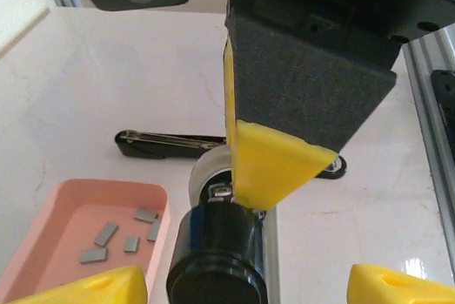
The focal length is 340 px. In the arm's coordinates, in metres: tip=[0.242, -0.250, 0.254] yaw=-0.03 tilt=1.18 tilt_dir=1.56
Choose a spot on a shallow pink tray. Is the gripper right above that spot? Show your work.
Shallow pink tray: pixel (77, 210)
Where the gripper would land: (247, 282)
Error right in the image ≈ -0.207 m
Error up in the image ≈ 0.180 m
Image right, in the arm's axes = (cos(yaw), sin(yaw)) = (cos(-0.03), sin(-0.03)) = (1.000, -0.030)
Image up, in the arm's axes = (-sin(yaw), cos(yaw)) = (0.030, 1.000)
Move = error right * image right + error up * image up = -0.207 * (1.000, -0.030) + 0.180 * (0.030, 1.000) = (-0.202, 0.186) m
Target = tip + move = (0.242, -0.250) + (-0.202, 0.186) = (0.040, -0.064) m
Length of the move = sqrt((-0.202)^2 + 0.186^2) = 0.275 m
Lined up (within 0.02 m)? 0.275 >= 0.02, so no
